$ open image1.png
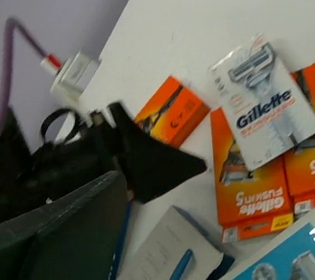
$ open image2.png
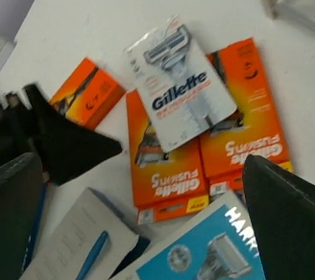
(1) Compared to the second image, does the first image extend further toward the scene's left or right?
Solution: left
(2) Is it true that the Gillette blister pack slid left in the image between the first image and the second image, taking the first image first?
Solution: yes
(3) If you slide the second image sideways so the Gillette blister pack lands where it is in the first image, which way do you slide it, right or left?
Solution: right
